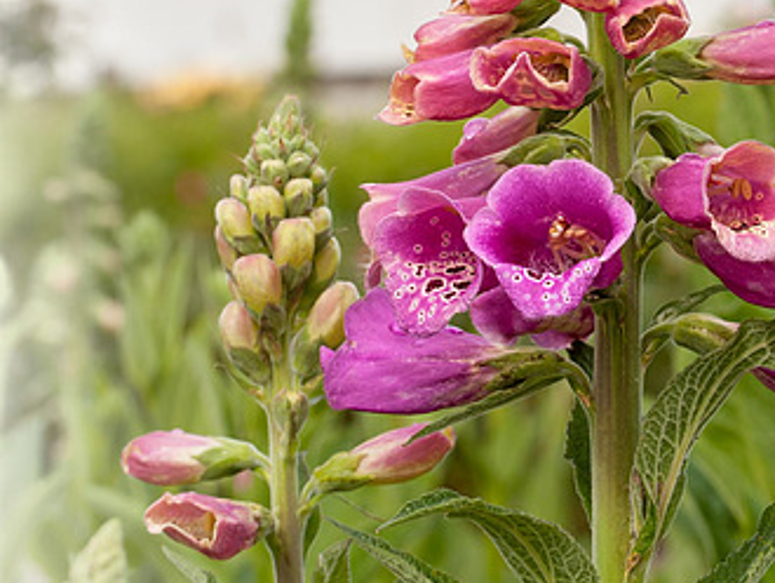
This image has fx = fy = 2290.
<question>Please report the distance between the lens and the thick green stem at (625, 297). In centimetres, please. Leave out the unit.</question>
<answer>58.7</answer>
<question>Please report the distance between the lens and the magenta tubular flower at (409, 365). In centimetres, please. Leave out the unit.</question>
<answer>59.6</answer>
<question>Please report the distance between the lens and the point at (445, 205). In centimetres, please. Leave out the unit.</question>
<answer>58.3</answer>
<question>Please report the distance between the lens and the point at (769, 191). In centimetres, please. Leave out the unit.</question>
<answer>57.6</answer>
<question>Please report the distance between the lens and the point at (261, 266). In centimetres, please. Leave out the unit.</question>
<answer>62.3</answer>
